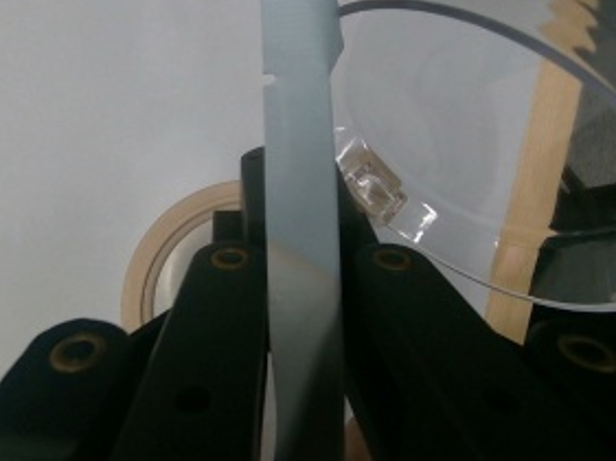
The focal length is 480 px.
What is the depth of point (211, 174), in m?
0.240
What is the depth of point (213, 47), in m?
0.242
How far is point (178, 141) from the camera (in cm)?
24.0
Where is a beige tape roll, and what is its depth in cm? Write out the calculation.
Pixel: (191, 211)
Endpoints: (121, 309), (222, 182)
Size in the image = sqrt((222 - 121)**2 + (309 - 182)**2) = 162 px
Actual size ~ 4.9 cm
Depth = focal length * actual size / size in the image = 480 * 4.9 / 162 = 14.5 cm
